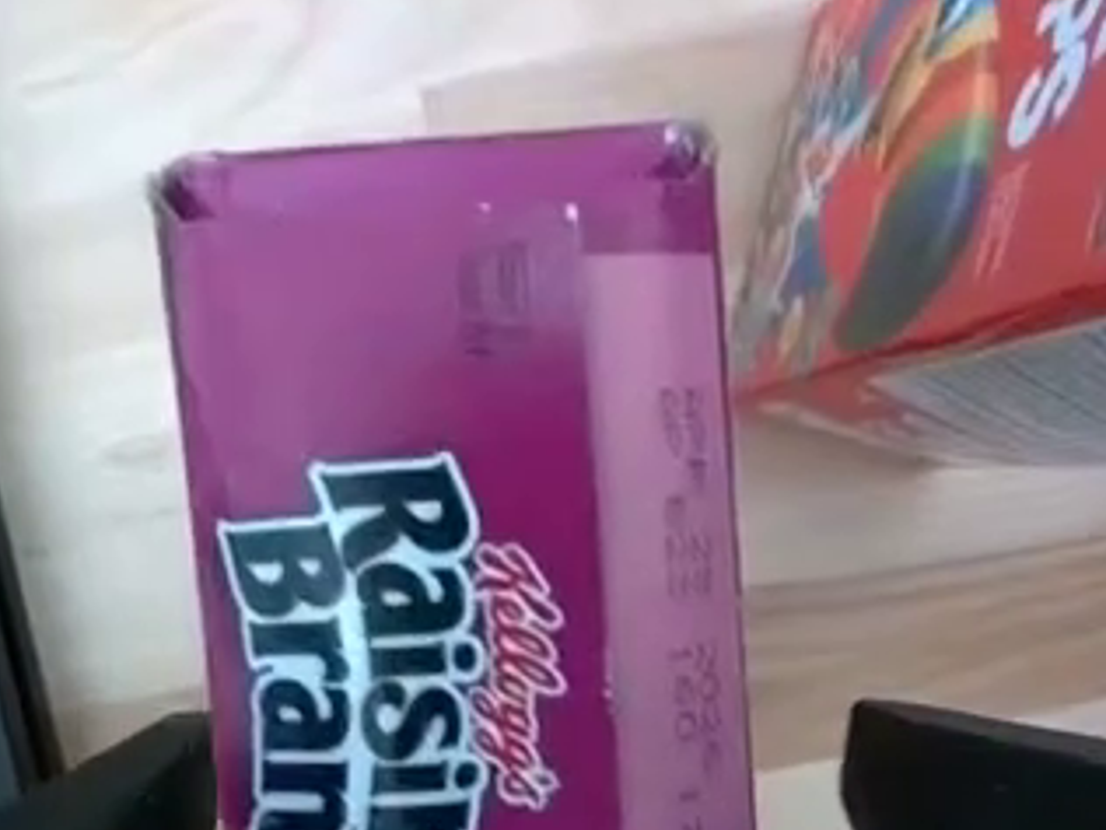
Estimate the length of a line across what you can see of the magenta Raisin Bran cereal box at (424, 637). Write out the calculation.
Physical size ≈ 3.7 cm
Opposite edges: (207, 653), (738, 616)
Size in the image = √((738 - 207)² + (653 - 616)²) = 532 px
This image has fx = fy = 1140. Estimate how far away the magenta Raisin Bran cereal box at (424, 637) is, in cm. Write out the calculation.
Distance = focal length · physical size / size in the image = 1140 · 3.7 / 532 = 7.9 cm
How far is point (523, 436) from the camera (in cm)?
7.6
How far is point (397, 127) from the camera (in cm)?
19.8
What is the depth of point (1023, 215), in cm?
10.2
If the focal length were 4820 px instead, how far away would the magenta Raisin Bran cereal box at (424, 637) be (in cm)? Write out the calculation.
Distance = focal length · physical size / size in the image = 4820 · 3.7 / 532 = 33.5 cm
